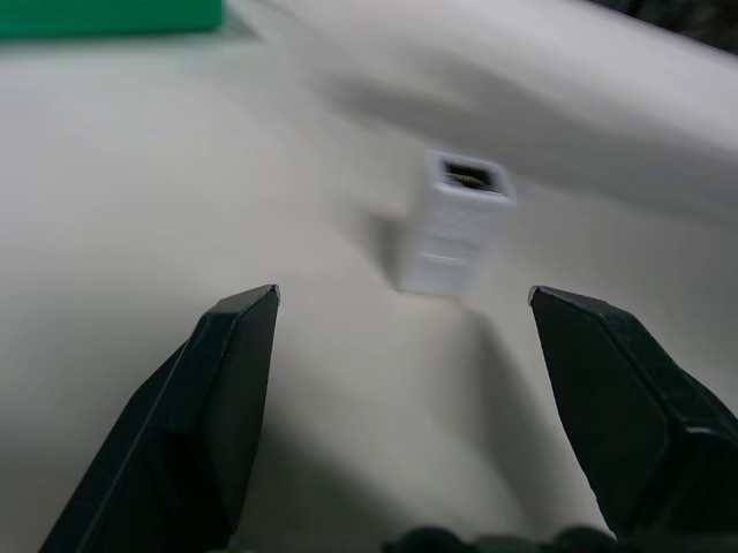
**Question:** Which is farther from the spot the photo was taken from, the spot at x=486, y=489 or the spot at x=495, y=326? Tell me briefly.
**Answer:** The spot at x=495, y=326, by depth.

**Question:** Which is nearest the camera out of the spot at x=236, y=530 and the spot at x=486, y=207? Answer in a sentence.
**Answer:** The spot at x=236, y=530 is closest.

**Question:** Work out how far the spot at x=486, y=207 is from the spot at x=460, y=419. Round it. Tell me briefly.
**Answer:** Looks like 5 centimeters.

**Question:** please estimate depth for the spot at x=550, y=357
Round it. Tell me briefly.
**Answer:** About 9 centimeters.

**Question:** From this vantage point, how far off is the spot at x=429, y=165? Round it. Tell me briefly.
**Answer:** 11 centimeters from the camera.

